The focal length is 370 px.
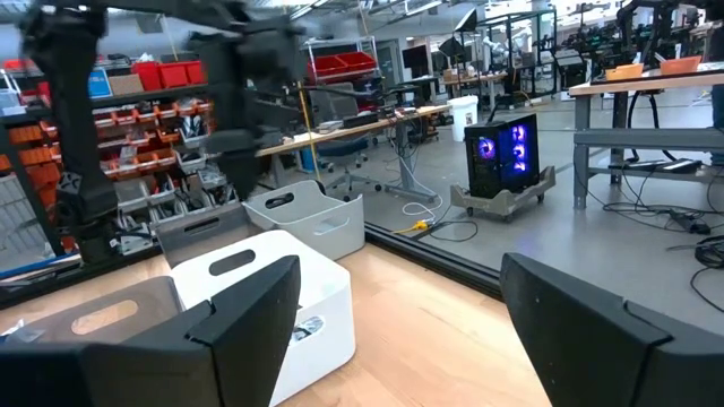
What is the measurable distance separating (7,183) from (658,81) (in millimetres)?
3476

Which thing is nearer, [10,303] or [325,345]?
[325,345]

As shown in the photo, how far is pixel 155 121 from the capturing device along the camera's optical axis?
1957 millimetres

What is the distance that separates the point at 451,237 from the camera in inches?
91.79

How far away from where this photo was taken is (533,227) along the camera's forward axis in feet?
7.389

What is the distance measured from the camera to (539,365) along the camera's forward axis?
87 millimetres

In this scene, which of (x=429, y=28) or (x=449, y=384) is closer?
(x=449, y=384)

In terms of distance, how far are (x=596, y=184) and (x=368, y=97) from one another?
1.922 meters

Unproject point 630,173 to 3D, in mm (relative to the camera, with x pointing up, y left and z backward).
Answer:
(193, -1662, -2255)

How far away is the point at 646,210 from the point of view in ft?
7.277

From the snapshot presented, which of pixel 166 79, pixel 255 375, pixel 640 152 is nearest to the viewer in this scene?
pixel 255 375

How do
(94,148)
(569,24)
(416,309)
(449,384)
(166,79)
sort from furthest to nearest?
1. (569,24)
2. (166,79)
3. (94,148)
4. (416,309)
5. (449,384)

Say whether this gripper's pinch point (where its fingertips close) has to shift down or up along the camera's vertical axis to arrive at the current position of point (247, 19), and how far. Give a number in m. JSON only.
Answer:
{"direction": "up", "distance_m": 0.247}

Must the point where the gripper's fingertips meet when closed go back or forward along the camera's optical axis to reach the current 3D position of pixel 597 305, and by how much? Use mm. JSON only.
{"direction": "back", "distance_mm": 39}

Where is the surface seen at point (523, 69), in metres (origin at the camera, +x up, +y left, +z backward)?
(1.635, -1.924, -4.390)

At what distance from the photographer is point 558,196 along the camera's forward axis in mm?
2646

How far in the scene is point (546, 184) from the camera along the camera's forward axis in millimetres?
2623

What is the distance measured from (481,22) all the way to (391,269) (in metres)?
4.629

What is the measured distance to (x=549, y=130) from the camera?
4181 millimetres

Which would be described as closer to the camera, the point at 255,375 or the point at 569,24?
the point at 255,375

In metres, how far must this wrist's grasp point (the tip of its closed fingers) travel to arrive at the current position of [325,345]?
0.241

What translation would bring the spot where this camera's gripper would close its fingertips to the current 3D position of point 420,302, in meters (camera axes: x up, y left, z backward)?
(-0.095, -0.054, -0.313)

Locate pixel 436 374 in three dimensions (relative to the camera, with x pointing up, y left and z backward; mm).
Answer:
(-149, -63, -318)

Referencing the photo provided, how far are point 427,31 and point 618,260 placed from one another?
363.1 cm

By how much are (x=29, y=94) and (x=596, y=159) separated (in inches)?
142.05

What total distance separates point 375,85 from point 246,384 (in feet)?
11.582

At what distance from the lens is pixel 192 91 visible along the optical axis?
6.667ft
